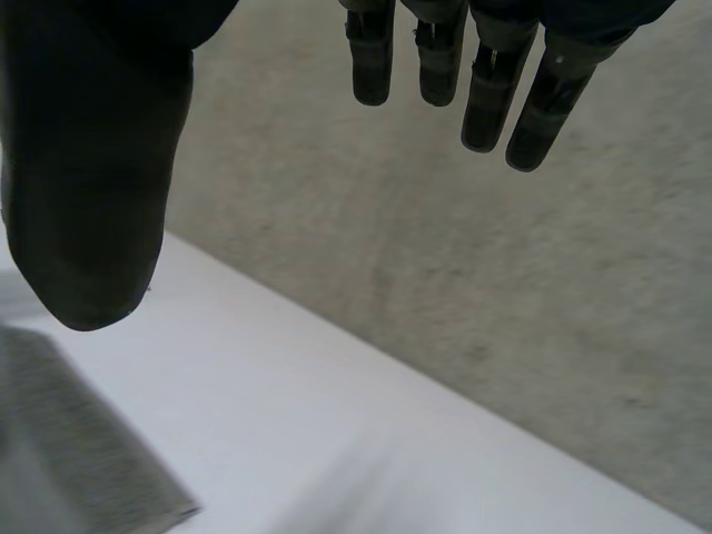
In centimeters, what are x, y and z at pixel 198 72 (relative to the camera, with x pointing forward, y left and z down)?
(84.7, 29.8, -37.0)

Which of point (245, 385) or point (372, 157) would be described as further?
point (372, 157)

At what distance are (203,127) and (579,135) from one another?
25.83 inches

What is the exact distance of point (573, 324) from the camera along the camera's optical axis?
0.597 metres

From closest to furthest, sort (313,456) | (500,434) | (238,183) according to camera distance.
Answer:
(313,456)
(500,434)
(238,183)

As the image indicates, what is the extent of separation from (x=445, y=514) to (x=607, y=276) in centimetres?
37.2

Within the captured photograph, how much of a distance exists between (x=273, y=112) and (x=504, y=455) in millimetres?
650

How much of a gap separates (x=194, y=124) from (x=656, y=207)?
31.00 inches

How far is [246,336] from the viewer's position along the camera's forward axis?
590mm

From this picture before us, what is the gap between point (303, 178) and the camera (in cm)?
76.1

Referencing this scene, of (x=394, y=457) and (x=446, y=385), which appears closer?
(x=394, y=457)

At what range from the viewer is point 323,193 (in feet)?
2.449

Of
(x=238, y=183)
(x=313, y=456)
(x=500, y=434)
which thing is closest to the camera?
(x=313, y=456)

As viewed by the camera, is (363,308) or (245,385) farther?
(363,308)

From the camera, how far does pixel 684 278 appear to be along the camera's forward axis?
0.543 metres

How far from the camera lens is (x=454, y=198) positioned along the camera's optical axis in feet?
2.153

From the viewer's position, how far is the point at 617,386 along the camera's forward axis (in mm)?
578

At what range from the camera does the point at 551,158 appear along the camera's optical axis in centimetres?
59.8

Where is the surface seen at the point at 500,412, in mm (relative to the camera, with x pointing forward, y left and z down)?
(640, -217, 218)

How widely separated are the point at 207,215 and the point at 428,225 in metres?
0.439

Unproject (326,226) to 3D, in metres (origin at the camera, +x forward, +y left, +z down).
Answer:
(0.746, 0.043, -0.063)

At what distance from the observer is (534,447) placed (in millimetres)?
586

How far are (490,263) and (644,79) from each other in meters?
0.301
